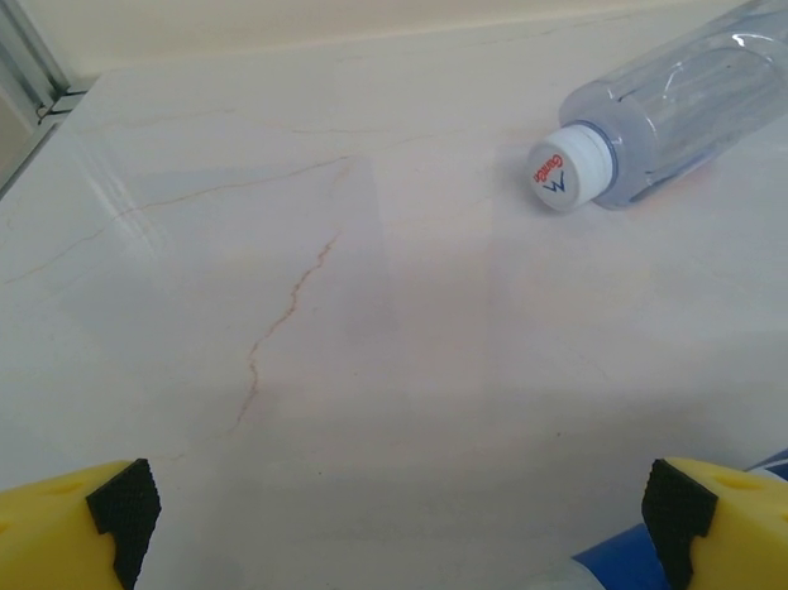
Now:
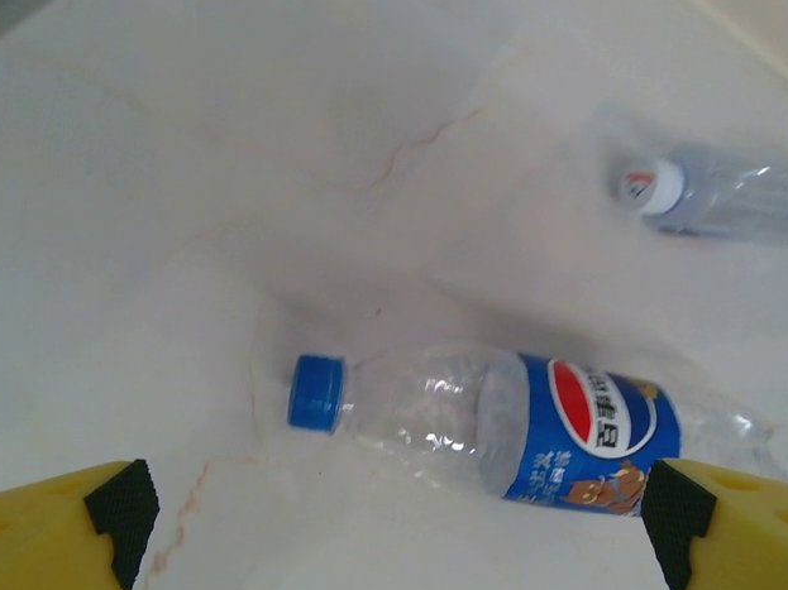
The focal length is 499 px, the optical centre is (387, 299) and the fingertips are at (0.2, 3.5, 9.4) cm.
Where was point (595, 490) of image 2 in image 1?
out of view
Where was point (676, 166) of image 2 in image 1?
[574, 126]
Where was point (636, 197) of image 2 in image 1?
[564, 189]
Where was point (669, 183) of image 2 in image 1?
[584, 149]
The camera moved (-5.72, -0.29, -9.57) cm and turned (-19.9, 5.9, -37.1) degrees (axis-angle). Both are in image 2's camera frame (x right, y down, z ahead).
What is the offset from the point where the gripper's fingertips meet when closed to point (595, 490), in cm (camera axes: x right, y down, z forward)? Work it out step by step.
In image 1: out of view, so can't triangulate
Estimated depth: about 20.4 cm
Right of the camera = (x - centre x) * depth / focal length = (595 - 387) * 20.4 / 499 = 8.5 cm
Down from the camera = (y - centre y) * depth / focal length = (490 - 299) * 20.4 / 499 = 7.8 cm
From the fingertips = (right, down, depth) - fingertips = (8.5, 7.8, 20.4) - (0.2, 3.5, 9.4) = (8.3, 4.3, 11.0) cm
Is that point where the fingertips would close? no
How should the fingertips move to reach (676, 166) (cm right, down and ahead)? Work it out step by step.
In image 1: (574, 126)
Lens distortion: small
Corrected for the turn = (574, 126) rotated by (19.9, -5.9, 37.1) degrees = (672, 86)
Parallax in y = 86 - 166 = -80 px
Pixels from centre = 86 - 299 = -213 px
Depth = (focal length * move down - pixels from centre * move ahead) / parallax = (499 * (-0.29) - (-213) * (-9.57)) / (-80) = (-144.71 - 2038.41) / (-80) = -2183.12 / (-80) = 27.3 cm
Right of the camera: about 16.0 cm
Down from the camera: about -7.4 cm
From the fingertips = (right, down, depth) - fingertips = (16.0, -7.4, 27.3) - (0.2, 3.5, 9.4) = (15.8, -10.9, 17.9) cm
Is that point where the fingertips would close? no
